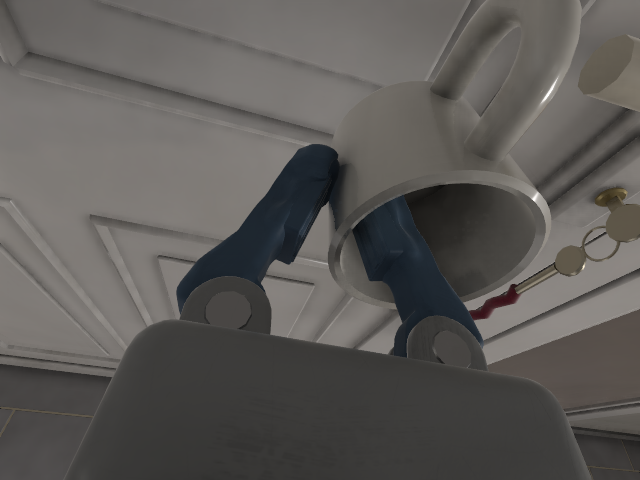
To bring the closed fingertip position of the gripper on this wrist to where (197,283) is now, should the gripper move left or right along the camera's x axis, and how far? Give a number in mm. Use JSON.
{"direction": "left", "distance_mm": 34}

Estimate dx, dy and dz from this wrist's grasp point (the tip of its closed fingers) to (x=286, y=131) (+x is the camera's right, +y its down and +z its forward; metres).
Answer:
(-0.030, -0.050, 0.099)

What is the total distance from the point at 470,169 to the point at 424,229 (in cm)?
7.1

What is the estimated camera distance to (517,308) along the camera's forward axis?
0.406m

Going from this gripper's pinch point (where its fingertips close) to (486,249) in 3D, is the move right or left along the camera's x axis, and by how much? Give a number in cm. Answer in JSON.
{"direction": "right", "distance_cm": 5.6}

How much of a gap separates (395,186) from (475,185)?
69mm

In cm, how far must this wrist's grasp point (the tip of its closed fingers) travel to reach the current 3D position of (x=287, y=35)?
10.1

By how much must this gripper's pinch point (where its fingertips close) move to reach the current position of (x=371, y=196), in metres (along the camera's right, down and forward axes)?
(0.006, 0.013, -0.035)

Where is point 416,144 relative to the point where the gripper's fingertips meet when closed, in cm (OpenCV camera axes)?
(1.9, -0.2, -3.1)

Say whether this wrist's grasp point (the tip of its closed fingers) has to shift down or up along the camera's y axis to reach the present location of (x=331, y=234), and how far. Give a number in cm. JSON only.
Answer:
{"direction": "down", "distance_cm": 2.3}

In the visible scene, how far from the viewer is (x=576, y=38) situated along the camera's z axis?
0.067 meters

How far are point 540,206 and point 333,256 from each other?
0.193 feet

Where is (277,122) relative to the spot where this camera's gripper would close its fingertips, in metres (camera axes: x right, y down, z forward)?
(-0.036, -0.055, 0.097)

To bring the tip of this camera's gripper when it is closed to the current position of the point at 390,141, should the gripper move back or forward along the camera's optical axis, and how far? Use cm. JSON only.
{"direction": "back", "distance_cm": 2.5}

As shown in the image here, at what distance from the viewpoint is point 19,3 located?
172 millimetres

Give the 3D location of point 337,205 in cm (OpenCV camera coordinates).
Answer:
(0.6, -1.1, 10.1)

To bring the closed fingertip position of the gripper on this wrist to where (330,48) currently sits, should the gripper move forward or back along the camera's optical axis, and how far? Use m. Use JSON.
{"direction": "forward", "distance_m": 0.053}

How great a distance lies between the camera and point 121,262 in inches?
15.30

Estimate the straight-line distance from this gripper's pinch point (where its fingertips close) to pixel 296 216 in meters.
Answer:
0.039

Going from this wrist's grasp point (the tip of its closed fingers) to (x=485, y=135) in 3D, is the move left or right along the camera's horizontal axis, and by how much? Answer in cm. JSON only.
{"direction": "right", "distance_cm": 3.4}
